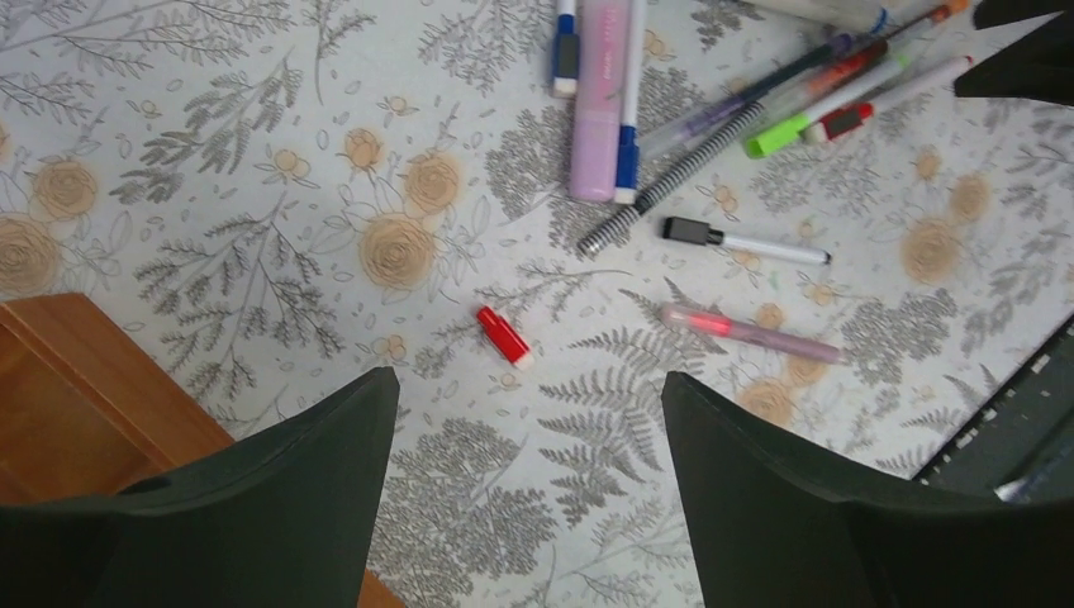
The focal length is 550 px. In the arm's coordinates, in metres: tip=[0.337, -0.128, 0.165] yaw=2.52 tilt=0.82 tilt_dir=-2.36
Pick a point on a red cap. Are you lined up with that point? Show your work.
Red cap: pixel (502, 332)
Going straight down, the gripper lands at: (489, 327)
Offset right in the image: about 0.006 m
Offset up in the image: about -0.003 m
Image right, in the arm's axes = (cos(yaw), sin(yaw)) = (cos(2.52), sin(2.52)) = (-0.813, 0.582)
Image up, in the arm's axes = (-sin(yaw), cos(yaw)) = (-0.582, -0.813)
Move = offset right * image right + offset up * image up = 0.006 * (-0.813, 0.582) + (-0.003) * (-0.582, -0.813) = (-0.003, 0.006) m
Target = tip + move = (0.337, -0.128) + (-0.003, 0.006) = (0.334, -0.122) m
Length of the move = sqrt((-0.003)^2 + 0.006^2) = 0.007 m
Lined up (within 0.02 m)? 0.007 < 0.02, so yes
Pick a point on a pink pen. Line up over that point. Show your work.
Pink pen: pixel (598, 37)
Going straight down, the gripper lands at: (489, 327)
Offset right in the image: about 0.056 m
Offset up in the image: about 0.151 m
Image right, in the arm's axes = (cos(yaw), sin(yaw)) = (cos(2.52), sin(2.52)) = (-0.813, 0.582)
Image up, in the arm's axes = (-sin(yaw), cos(yaw)) = (-0.582, -0.813)
Move = offset right * image right + offset up * image up = 0.056 * (-0.813, 0.582) + 0.151 * (-0.582, -0.813) = (-0.133, -0.090) m
Target = tip + move = (0.337, -0.128) + (-0.133, -0.090) = (0.204, -0.218) m
Length of the move = sqrt((-0.133)^2 + (-0.090)^2) = 0.161 m
Already lined up (within 0.02 m)? 0.161 >= 0.02, so no
